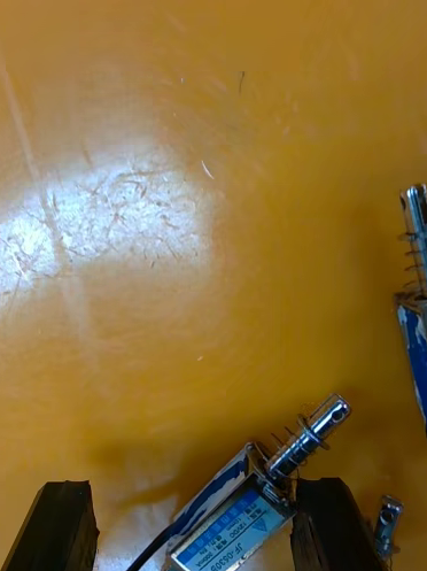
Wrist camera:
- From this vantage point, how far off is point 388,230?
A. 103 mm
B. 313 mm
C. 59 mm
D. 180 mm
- A.
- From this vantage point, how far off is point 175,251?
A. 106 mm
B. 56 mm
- A.
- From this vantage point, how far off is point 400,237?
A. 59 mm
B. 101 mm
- B.
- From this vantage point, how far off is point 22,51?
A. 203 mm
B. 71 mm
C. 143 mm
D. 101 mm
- D.
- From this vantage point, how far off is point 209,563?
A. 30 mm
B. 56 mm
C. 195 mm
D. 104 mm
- D.
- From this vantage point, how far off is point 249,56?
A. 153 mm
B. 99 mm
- B.
